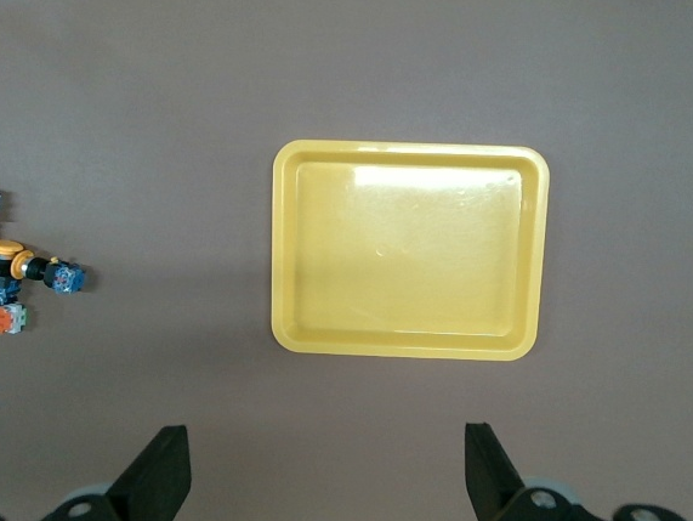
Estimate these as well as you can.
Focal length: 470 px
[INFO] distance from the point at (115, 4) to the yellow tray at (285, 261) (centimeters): 38.4
